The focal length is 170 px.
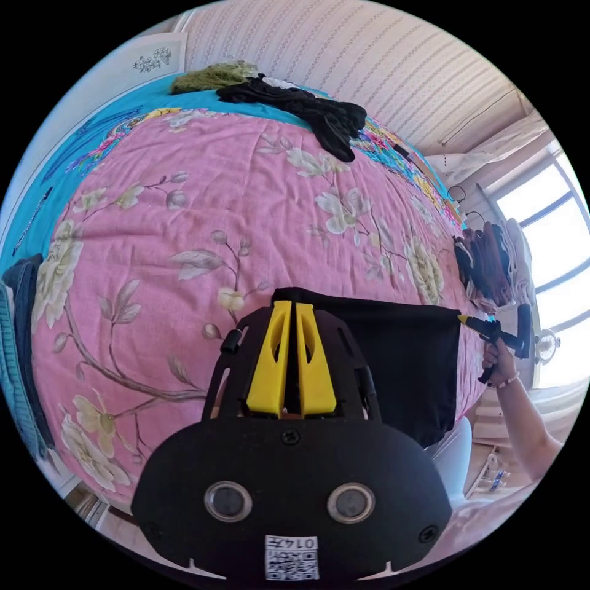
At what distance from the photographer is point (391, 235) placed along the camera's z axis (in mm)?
387

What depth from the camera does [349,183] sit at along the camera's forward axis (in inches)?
14.70

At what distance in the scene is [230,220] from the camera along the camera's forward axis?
0.734 feet

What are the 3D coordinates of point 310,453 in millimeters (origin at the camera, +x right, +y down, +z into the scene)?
(4, 47, 41)

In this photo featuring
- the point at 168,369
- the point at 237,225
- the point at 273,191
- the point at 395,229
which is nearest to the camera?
the point at 168,369

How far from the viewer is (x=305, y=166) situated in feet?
1.072

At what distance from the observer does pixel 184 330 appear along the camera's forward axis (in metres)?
0.167

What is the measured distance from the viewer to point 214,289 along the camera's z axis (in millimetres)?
191

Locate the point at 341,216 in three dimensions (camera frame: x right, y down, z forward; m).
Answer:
(0.089, -0.172, 0.324)

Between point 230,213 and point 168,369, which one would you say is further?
point 230,213

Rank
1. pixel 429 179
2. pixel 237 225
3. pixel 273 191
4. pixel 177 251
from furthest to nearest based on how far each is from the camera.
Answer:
pixel 429 179
pixel 273 191
pixel 237 225
pixel 177 251

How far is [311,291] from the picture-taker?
0.241 meters

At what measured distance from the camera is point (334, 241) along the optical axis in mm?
295

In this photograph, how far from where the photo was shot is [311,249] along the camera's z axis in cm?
26.8

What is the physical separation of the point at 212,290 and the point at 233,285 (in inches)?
1.03

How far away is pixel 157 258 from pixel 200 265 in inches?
2.47

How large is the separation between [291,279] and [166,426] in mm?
248

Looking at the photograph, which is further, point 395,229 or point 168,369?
point 395,229

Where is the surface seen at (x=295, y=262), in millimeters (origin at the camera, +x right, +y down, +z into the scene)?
(-4, -57, 249)

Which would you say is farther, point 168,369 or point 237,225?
point 237,225

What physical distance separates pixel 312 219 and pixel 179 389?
31.9 cm

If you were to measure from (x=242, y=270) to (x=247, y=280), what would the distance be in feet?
0.052

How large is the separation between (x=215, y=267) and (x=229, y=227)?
6.6 cm
